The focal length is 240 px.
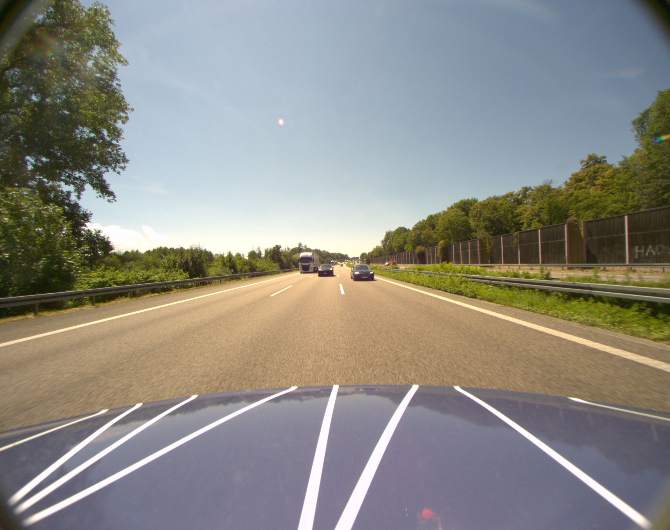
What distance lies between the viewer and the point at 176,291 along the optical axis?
1730 cm

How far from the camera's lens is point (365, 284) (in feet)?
60.1

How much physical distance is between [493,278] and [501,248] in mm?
35439

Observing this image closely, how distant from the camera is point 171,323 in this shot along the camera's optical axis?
7233 mm

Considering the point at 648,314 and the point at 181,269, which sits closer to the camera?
the point at 648,314

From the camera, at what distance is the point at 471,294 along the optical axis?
32.1 feet

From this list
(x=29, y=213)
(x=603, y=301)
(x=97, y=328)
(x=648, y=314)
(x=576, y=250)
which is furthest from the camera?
(x=576, y=250)

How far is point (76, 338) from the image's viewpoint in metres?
5.89

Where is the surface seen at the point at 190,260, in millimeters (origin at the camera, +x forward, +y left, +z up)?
(22249, 13797, 697)

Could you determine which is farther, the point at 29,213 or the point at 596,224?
the point at 596,224

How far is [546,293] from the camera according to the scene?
298 inches

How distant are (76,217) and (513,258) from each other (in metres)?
57.4

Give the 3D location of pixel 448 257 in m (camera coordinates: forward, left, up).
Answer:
(58.20, -27.75, 2.39)

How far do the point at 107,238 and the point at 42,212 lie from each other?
25854 mm

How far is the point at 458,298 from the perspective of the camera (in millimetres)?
10504

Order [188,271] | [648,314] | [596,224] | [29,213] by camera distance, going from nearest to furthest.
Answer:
[648,314] → [29,213] → [188,271] → [596,224]

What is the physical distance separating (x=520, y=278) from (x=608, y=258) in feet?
83.1

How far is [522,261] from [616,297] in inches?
1372

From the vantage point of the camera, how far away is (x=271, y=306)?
9713 millimetres

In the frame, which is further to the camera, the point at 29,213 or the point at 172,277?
the point at 172,277

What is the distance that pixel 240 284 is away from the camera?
2196 centimetres

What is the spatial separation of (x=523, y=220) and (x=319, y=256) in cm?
4609

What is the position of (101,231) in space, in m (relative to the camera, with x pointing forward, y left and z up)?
(30.47, 30.40, 4.67)
